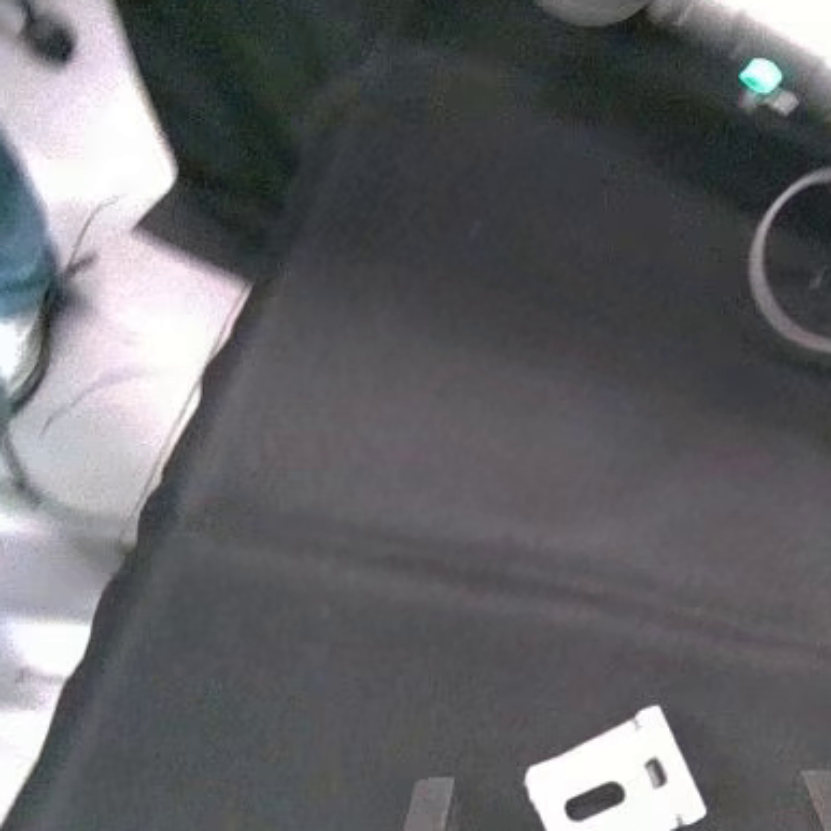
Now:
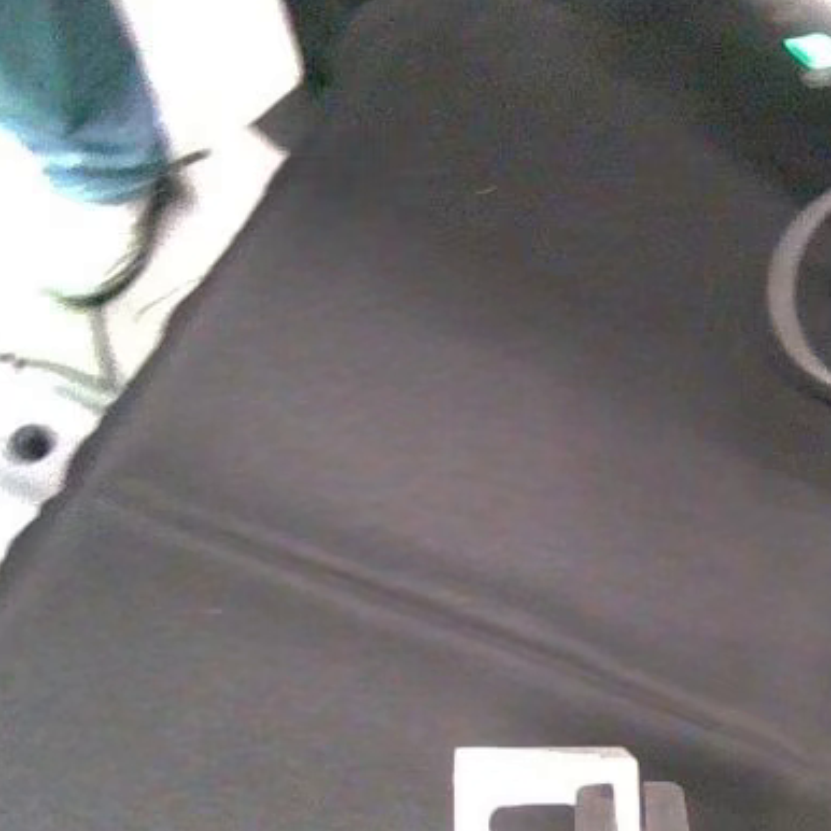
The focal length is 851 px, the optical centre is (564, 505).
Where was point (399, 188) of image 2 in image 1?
[399, 235]
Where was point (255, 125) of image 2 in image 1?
[138, 227]
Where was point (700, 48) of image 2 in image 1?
[625, 93]
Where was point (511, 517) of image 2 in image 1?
[560, 496]
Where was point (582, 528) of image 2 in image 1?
[622, 496]
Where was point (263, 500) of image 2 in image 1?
[342, 514]
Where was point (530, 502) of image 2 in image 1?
[574, 481]
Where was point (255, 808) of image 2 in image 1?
[397, 779]
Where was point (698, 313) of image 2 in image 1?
[675, 308]
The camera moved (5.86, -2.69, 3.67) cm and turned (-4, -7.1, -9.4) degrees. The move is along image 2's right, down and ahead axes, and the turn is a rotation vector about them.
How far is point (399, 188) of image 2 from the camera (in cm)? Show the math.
Match in image 1: (399, 235)
Lens distortion: small
Without the rotation = (399, 235) rotated by (4, 7.1, 9.4) degrees = (555, 157)
Parallax in x = 555 − 399 = 156 px
Pixels from centre = 555 − 564 = -9 px
Depth = (focal length × move right − pixels from centre × move ahead) ÷ parallax = (851 × 5.86 − (-9) × 3.67) ÷ 156 = (4986.86 − (-33.03)) ÷ 156 = 5019.89 ÷ 156 = 32.2 cm
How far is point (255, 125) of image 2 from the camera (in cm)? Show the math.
Match in image 1: (138, 227)
Lens distortion: small
Without the rotation = (138, 227) rotated by (4, 7.1, 9.4) degrees = (306, 119)
Parallax in x = 306 − 255 = 51 px
Pixels from centre = 306 − 564 = -258 px
Depth = (focal length × move right − pixels from centre × move ahead) ÷ parallax = (851 × 5.86 − (-258) × 3.67) ÷ 51 = (4986.86 − (-946.86)) ÷ 51 = 5933.72 ÷ 51 = 116.3 cm
